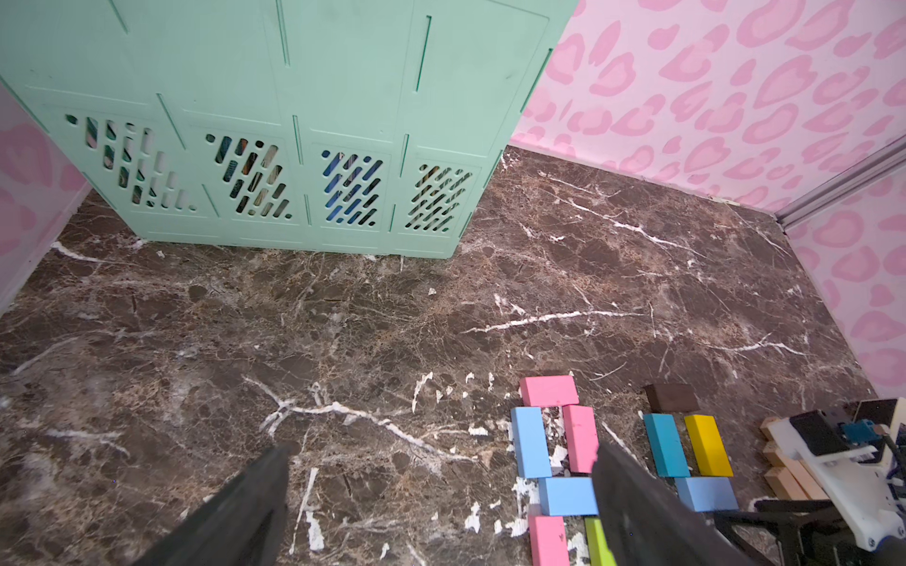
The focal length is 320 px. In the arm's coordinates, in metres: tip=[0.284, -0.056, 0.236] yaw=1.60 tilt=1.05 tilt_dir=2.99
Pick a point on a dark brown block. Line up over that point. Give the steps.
Dark brown block: at (671, 397)
Going straight down, the gripper lands at: (367, 480)
Offset right in the picture ≈ 0.356 m
Offset up in the picture ≈ 0.083 m
Picture right, in the arm's axes = (cos(yaw), sin(yaw)) = (cos(1.60), sin(1.60)) = (-0.029, 1.000)
Picture up, in the arm's axes = (-sin(yaw), cos(yaw)) = (-1.000, -0.029)
Move = offset right · picture right + offset up · picture up = 0.356 · (-0.029, 1.000) + 0.083 · (-1.000, -0.029) = (-0.093, 0.354) m
Target = tip + move = (0.284, -0.056) + (-0.093, 0.354) = (0.191, 0.298) m
Length of the move = √((-0.093)² + 0.354²) = 0.366 m
Already lined up (within 0.02 m)? 0.366 ≥ 0.02, so no
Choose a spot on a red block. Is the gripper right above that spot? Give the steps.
Red block: at (545, 390)
Going straight down, the gripper lands at: (367, 480)
Offset right in the picture ≈ 0.177 m
Offset up in the picture ≈ 0.079 m
Picture right, in the arm's axes = (cos(yaw), sin(yaw)) = (cos(1.60), sin(1.60)) = (-0.029, 1.000)
Picture up, in the arm's axes = (-sin(yaw), cos(yaw)) = (-1.000, -0.029)
Move = offset right · picture right + offset up · picture up = 0.177 · (-0.029, 1.000) + 0.079 · (-1.000, -0.029) = (-0.084, 0.175) m
Target = tip + move = (0.284, -0.056) + (-0.084, 0.175) = (0.200, 0.119) m
Length of the move = √((-0.084)² + 0.175²) = 0.194 m
Lined up (within 0.02 m)? 0.194 ≥ 0.02, so no
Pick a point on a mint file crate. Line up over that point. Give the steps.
Mint file crate: at (313, 124)
Going straight down, the gripper lands at: (367, 480)
Offset right in the picture ≈ -0.080 m
Offset up in the picture ≈ 0.206 m
Picture right, in the arm's axes = (cos(yaw), sin(yaw)) = (cos(1.60), sin(1.60)) = (-0.029, 1.000)
Picture up, in the arm's axes = (-sin(yaw), cos(yaw)) = (-1.000, -0.029)
Move = offset right · picture right + offset up · picture up = -0.080 · (-0.029, 1.000) + 0.206 · (-1.000, -0.029) = (-0.204, -0.086) m
Target = tip + move = (0.284, -0.056) + (-0.204, -0.086) = (0.080, -0.142) m
Length of the move = √((-0.204)² + (-0.086)²) = 0.221 m
Already lined up (within 0.02 m)? 0.221 ≥ 0.02, so no
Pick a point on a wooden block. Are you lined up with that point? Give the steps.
Wooden block: at (709, 451)
Going straight down, the gripper lands at: (367, 480)
Offset right in the picture ≈ 0.378 m
Offset up in the picture ≈ 0.028 m
Picture right, in the arm's axes = (cos(yaw), sin(yaw)) = (cos(1.60), sin(1.60)) = (-0.029, 1.000)
Picture up, in the arm's axes = (-sin(yaw), cos(yaw)) = (-1.000, -0.029)
Move = offset right · picture right + offset up · picture up = 0.378 · (-0.029, 1.000) + 0.028 · (-1.000, -0.029) = (-0.039, 0.377) m
Target = tip + move = (0.284, -0.056) + (-0.039, 0.377) = (0.245, 0.321) m
Length of the move = √((-0.039)² + 0.377²) = 0.379 m
Lined up (within 0.02 m)? 0.379 ≥ 0.02, so no
